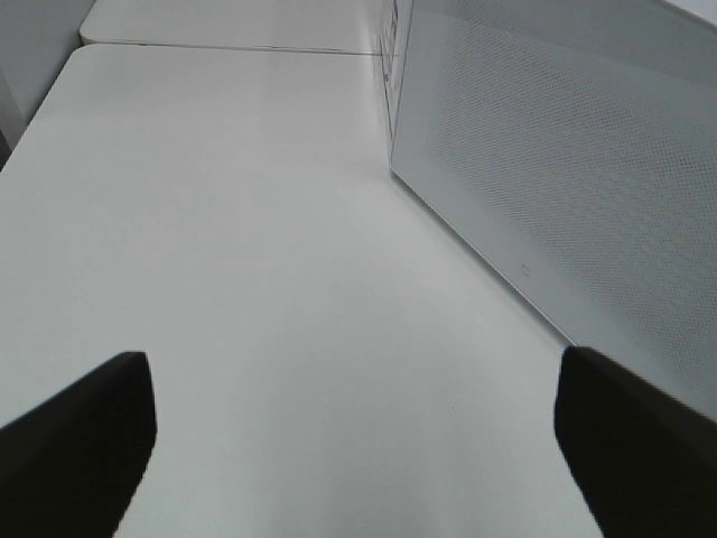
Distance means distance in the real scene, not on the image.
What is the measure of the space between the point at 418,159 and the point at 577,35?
200 mm

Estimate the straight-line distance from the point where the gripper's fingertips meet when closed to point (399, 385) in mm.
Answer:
285

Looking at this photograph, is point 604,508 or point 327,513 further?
point 327,513

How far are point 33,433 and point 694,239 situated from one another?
32.1cm

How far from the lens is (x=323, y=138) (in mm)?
583

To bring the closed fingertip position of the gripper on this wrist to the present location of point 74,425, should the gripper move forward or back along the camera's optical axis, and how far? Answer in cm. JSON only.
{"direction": "back", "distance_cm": 3.2}

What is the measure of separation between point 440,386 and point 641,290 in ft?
0.480

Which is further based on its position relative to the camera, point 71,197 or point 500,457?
point 71,197

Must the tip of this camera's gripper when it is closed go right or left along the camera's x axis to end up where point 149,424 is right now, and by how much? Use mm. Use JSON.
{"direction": "left", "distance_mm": 43}

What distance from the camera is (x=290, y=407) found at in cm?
38.0

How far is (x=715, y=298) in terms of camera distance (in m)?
0.305

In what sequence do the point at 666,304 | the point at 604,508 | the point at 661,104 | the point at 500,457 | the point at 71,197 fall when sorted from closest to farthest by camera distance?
the point at 604,508 → the point at 661,104 → the point at 666,304 → the point at 500,457 → the point at 71,197

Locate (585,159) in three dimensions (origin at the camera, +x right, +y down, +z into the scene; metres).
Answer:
(0.142, -0.053, 0.346)

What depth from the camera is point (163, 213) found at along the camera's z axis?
0.498 m

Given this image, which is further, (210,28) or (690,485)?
(210,28)

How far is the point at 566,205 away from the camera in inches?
14.66

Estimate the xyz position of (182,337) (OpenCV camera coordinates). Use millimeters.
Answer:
(-130, 69, 413)

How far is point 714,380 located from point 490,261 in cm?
18.6

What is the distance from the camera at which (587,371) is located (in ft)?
0.353

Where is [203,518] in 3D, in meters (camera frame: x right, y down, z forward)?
(-0.090, 0.162, 0.330)

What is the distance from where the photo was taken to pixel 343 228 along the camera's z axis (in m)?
0.498

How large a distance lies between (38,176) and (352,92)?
0.336 metres

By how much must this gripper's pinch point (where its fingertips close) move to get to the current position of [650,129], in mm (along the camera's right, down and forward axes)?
(160, -94, 183)

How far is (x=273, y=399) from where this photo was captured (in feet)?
1.256

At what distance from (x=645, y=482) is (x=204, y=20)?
2.532ft

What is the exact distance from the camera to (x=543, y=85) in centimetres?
35.2

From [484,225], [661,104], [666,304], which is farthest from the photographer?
[484,225]
